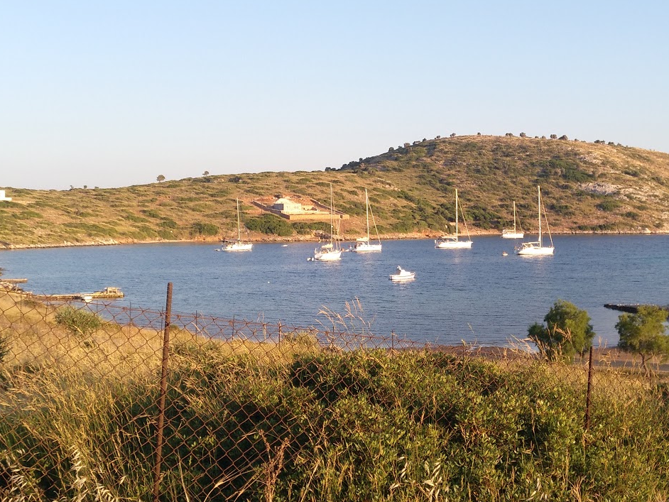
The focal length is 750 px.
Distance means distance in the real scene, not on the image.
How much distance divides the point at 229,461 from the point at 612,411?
3303mm

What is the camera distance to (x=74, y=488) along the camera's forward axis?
5133 millimetres

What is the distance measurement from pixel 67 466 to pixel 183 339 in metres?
5.31

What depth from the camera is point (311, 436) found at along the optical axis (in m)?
5.40

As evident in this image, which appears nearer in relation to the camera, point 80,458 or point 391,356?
point 80,458

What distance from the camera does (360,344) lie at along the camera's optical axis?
7.00 metres

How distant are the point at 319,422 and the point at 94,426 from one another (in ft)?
5.72

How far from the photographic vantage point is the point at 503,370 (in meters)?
7.25

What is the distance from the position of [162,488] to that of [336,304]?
49601 mm

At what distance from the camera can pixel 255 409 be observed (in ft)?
19.7

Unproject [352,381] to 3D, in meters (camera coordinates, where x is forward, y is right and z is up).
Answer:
(6.34, 0.16, -1.10)

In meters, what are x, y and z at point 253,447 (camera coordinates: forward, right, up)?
(5.53, -0.58, -1.42)

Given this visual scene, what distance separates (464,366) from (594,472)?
7.02 ft

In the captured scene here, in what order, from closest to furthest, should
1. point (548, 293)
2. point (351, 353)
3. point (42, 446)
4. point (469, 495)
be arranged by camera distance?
point (469, 495) → point (42, 446) → point (351, 353) → point (548, 293)

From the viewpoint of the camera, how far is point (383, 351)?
22.3 feet

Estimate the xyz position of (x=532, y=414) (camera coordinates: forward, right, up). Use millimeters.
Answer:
(5758, 1551, -1280)

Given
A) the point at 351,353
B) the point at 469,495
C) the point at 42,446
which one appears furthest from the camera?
the point at 351,353

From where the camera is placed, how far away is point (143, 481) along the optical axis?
17.7 ft

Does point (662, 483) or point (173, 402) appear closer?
point (662, 483)

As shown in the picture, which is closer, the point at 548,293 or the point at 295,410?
the point at 295,410

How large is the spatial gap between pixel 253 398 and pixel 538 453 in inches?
88.6

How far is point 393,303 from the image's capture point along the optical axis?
2239 inches

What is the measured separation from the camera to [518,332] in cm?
4270
